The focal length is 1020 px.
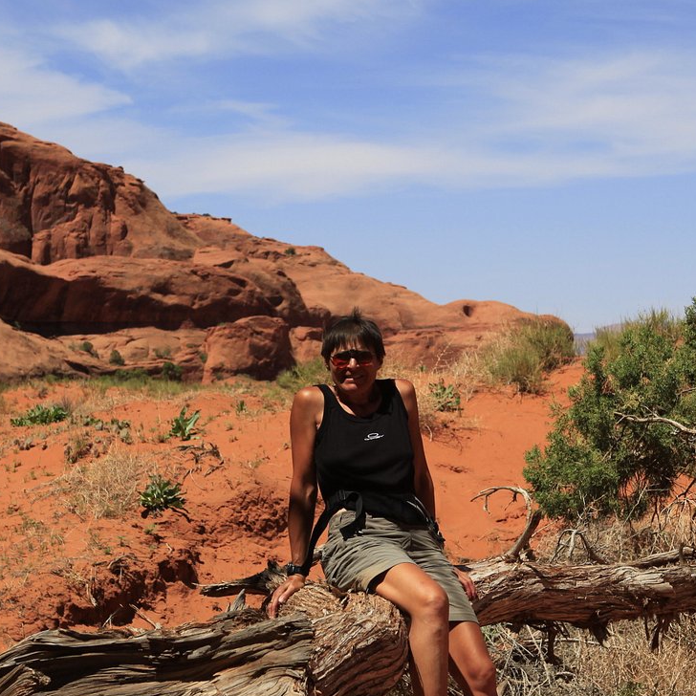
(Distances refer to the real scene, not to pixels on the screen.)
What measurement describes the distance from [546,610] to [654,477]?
4147 millimetres

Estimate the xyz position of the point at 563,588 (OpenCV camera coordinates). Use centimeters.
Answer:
(97, 109, 458)

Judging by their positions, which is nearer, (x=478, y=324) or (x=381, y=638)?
(x=381, y=638)

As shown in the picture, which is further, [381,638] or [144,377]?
[144,377]

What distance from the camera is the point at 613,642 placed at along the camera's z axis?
20.9 feet

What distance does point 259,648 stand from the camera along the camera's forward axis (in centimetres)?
291

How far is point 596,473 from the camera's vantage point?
839 cm

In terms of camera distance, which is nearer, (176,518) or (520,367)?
(176,518)

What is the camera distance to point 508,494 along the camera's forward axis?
12245mm

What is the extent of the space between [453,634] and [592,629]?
181 centimetres

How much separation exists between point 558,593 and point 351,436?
154 cm

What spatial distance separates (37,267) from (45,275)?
2.40ft

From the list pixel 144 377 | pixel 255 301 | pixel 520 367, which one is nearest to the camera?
pixel 520 367

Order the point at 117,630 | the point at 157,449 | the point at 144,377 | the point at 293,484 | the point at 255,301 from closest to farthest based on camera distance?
the point at 117,630
the point at 293,484
the point at 157,449
the point at 144,377
the point at 255,301

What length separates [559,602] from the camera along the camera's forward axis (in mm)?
4627

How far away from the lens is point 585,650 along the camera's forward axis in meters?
6.39

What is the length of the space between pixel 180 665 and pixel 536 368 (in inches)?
510

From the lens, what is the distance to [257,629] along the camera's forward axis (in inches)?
115

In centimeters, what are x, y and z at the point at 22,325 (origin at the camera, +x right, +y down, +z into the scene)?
(-1274, -87, 4022)

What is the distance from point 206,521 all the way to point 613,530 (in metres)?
4.27

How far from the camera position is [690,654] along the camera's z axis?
6326mm

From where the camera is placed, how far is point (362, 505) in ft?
11.8

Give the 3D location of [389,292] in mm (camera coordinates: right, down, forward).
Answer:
(2547, -3398, 62421)
